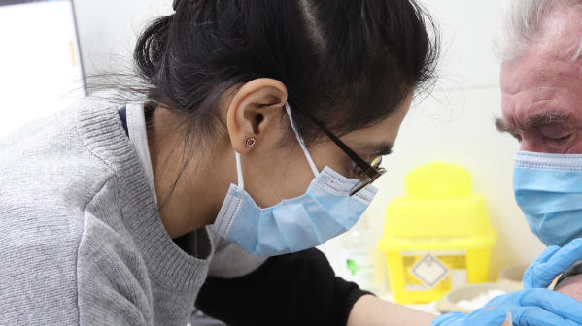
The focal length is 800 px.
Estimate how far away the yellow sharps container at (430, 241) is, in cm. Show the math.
Edges: (435, 162), (435, 301)
Actual size ≈ 34.1 cm
Apparent size = 301 − 162 = 139 px
Distance = focal length × actual size / apparent size = 800 × 34.1 / 139 = 196.3 cm
